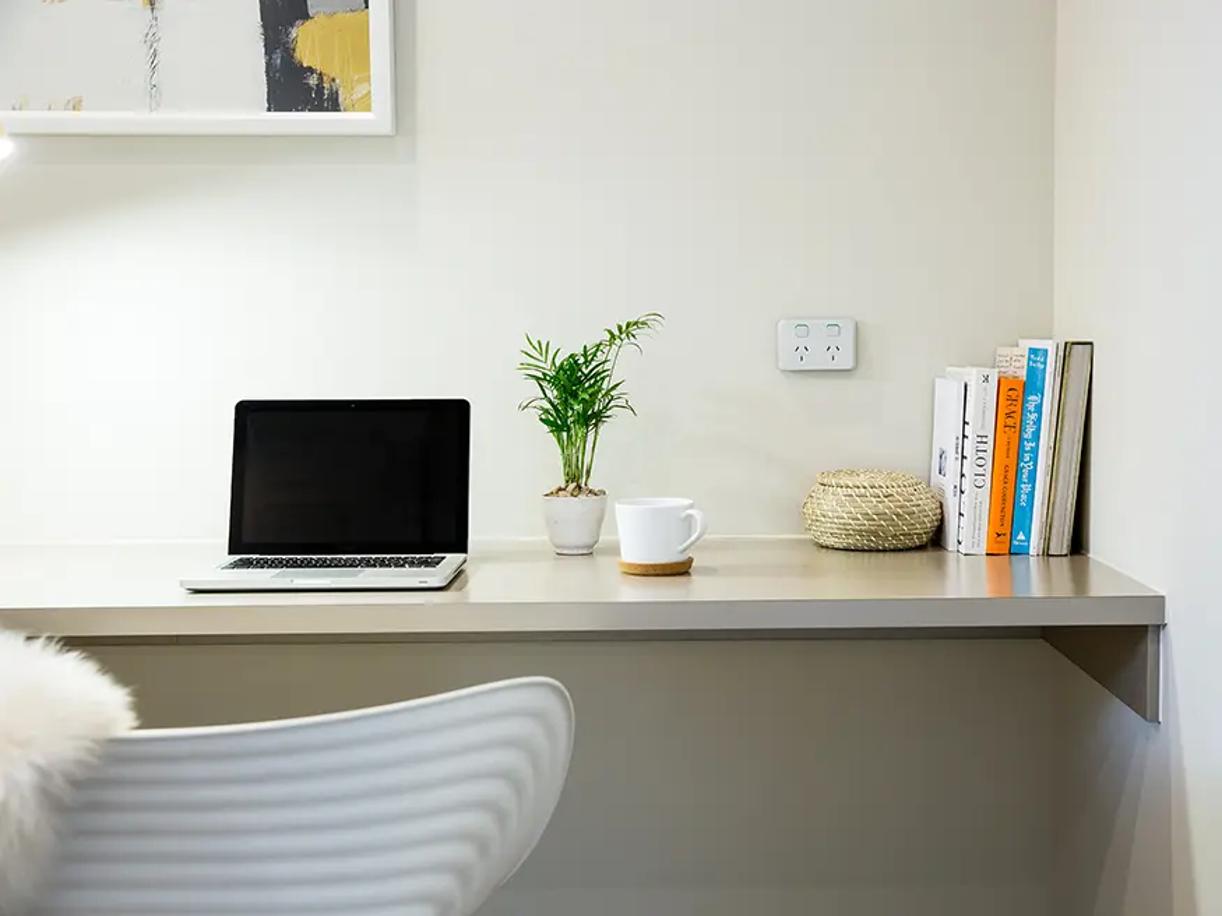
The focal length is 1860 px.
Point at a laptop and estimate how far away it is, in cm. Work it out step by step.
Location: (347, 496)
Edge pixels: (182, 582), (469, 468)
Size in pixels = √((469 - 182)² + (582 - 468)²) = 309 px
Real size ≈ 42.3 cm
Depth = focal length × real size / size in pixels = 1860 × 42.3 / 309 = 254.6 cm
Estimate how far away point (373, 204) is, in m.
2.731
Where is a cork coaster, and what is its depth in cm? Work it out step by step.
Location: (657, 569)
Edge pixels: (620, 569), (690, 567)
Size in pixels = √((690 - 620)² + (569 - 567)²) = 70 px
Real size ≈ 9.1 cm
Depth = focal length × real size / size in pixels = 1860 × 9.1 / 70 = 241.8 cm
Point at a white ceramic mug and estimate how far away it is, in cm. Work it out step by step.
Location: (658, 529)
Edge pixels: (620, 532), (707, 527)
Size in pixels = √((707 - 620)² + (532 - 527)²) = 87 px
Real size ≈ 11.3 cm
Depth = focal length × real size / size in pixels = 1860 × 11.3 / 87 = 241.6 cm
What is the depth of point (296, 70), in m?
2.696
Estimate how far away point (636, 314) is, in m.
2.731
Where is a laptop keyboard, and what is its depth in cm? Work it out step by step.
Location: (335, 562)
Edge pixels: (224, 567), (442, 559)
Size in pixels = √((442 - 224)² + (567 - 559)²) = 218 px
Real size ≈ 28.8 cm
Depth = focal length × real size / size in pixels = 1860 × 28.8 / 218 = 245.7 cm
